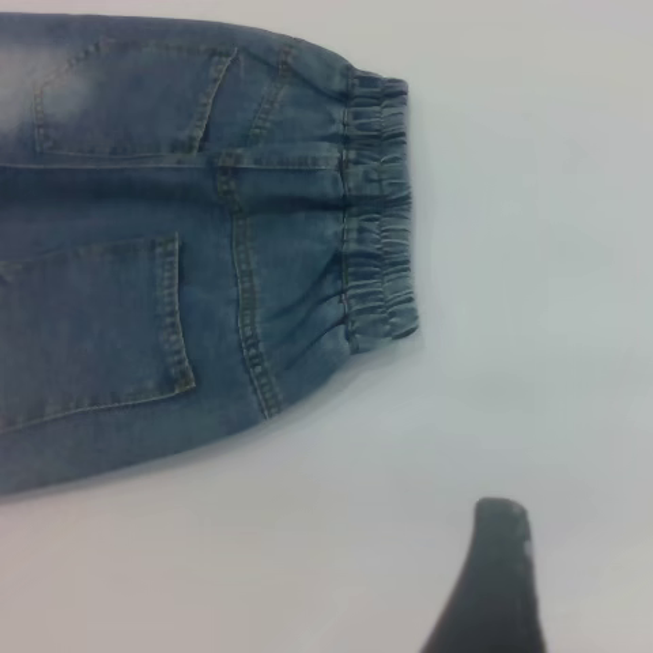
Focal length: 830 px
Prompt: Which side of the frame, left or right, holds the back pocket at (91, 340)? Answer in JSON.
Response: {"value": "left"}

Prompt: Which half of the photo could be discarded by mistake without losing the back pocket, left or right? Answer in JSON.
Response: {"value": "right"}

